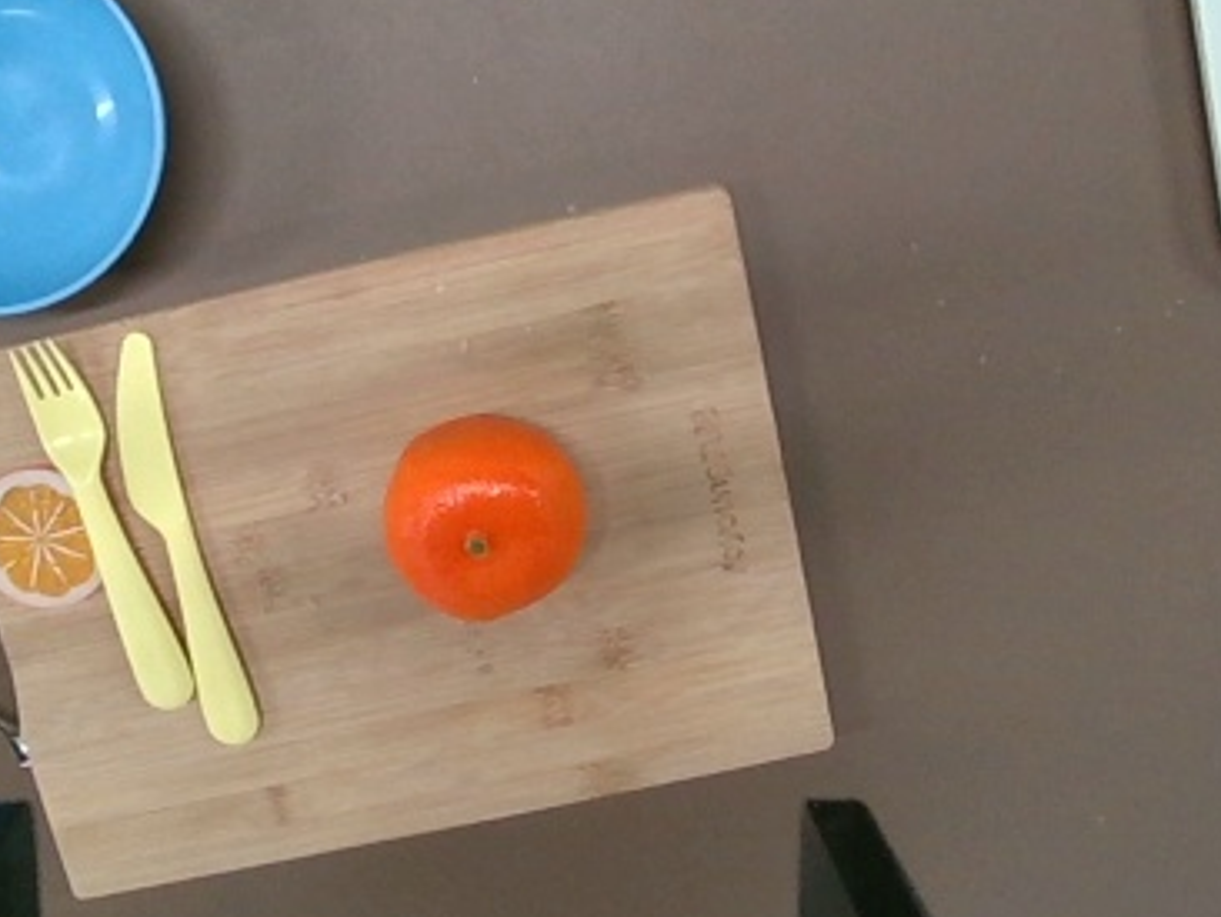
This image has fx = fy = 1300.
[request] What gripper opening do I need for the orange near (482,508)?
[reply] 7.4 cm.
[request] The cutting board near (668,668) or the orange near (482,508), which one's closer?
[reply] The orange.
